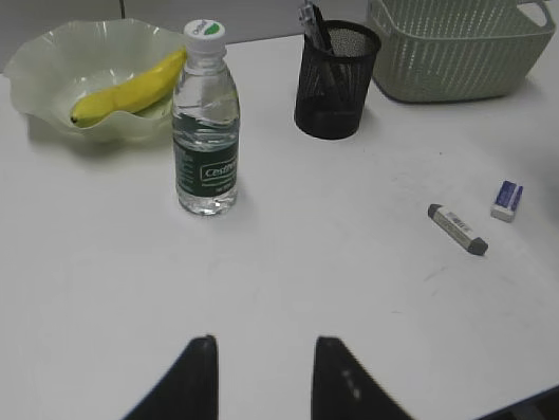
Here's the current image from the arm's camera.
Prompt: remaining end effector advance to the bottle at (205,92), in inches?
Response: The bottle at (205,92) is 12.7 in ahead.

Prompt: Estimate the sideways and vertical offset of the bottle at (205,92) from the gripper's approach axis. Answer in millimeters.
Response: Aligning the claw with the bottle at (205,92) in the gripper frame takes 42 mm to the left and 33 mm up.

